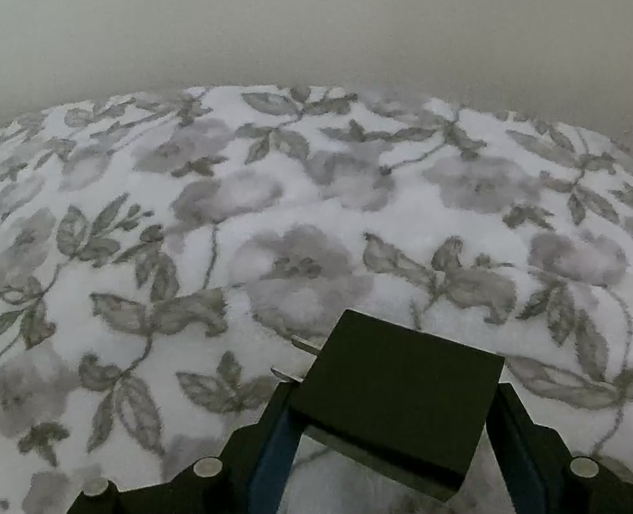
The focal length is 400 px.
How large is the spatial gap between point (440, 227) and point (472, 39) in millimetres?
198

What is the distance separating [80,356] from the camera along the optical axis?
0.557 feet

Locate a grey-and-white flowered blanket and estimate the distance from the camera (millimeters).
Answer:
(328,208), 222 millimeters

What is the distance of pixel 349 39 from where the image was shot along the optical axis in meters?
0.308

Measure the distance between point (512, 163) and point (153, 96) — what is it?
0.321m

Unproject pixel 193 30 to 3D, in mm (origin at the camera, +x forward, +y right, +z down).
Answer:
(320, -125, -214)

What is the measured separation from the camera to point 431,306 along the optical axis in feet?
0.561

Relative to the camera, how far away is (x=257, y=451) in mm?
87

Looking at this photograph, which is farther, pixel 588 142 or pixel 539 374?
pixel 588 142

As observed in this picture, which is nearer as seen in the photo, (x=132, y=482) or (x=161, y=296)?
(x=132, y=482)

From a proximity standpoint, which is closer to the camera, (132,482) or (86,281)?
(132,482)

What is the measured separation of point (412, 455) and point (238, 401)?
8.8cm

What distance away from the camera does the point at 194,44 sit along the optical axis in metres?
0.329

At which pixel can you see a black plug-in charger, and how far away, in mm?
(399, 396), 100 mm

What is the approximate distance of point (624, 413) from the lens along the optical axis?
131mm

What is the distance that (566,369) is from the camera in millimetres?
149

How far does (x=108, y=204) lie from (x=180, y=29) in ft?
0.643

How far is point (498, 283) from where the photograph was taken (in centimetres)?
17.1

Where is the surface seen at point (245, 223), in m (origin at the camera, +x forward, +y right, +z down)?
(0.218, -0.040, -0.019)
